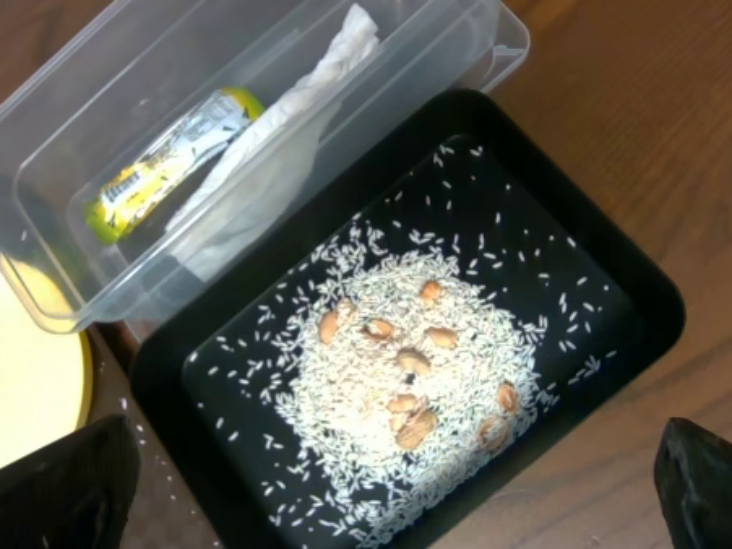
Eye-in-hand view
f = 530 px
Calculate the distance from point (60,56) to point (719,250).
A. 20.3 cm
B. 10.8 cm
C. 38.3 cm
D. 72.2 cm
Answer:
C
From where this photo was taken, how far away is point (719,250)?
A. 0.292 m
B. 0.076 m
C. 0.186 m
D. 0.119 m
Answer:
A
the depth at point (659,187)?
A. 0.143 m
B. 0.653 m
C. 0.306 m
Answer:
C
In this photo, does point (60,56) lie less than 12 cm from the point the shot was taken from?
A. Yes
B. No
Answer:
B
